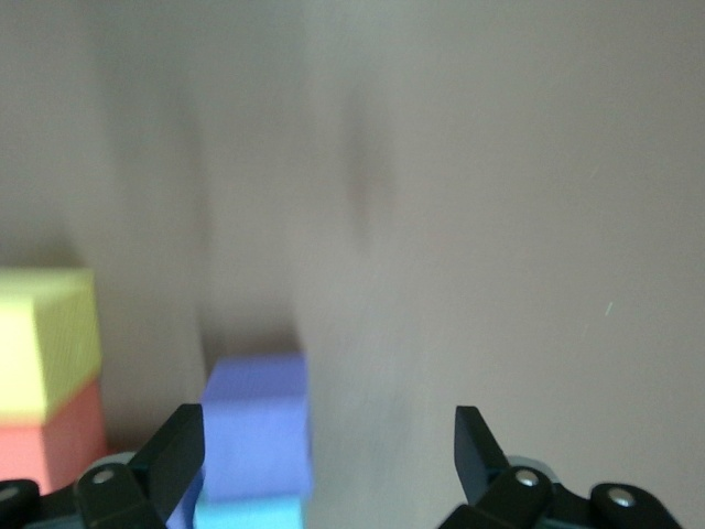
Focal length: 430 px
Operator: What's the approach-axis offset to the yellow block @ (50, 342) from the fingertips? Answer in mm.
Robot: Depth-wise, along the approach, the yellow block @ (50, 342) lies in front of the fingers by 62 millimeters.
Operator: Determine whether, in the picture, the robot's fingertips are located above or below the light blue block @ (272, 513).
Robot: In the picture, the robot's fingertips are above the light blue block @ (272, 513).
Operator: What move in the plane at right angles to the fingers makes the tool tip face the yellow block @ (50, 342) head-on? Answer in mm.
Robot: Lining up the fingers on the yellow block @ (50, 342) means moving them 152 millimeters to the left and 18 millimeters up.
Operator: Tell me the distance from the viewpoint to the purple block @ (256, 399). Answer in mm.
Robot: In camera coordinates, the purple block @ (256, 399) has a depth of 222 millimeters.
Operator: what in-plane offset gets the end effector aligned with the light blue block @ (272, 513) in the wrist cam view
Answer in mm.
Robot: Aiming the tool tip at the light blue block @ (272, 513) without moving forward requires 34 millimeters to the left and 71 millimeters down.
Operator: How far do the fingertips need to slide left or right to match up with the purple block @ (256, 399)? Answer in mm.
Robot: Laterally, the purple block @ (256, 399) lies away from the gripper tips by 42 millimeters to the left.
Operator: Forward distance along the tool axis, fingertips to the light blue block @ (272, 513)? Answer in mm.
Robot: Projected onto the approach axis, the distance from the fingertips to the light blue block @ (272, 513) comes to 53 millimeters.
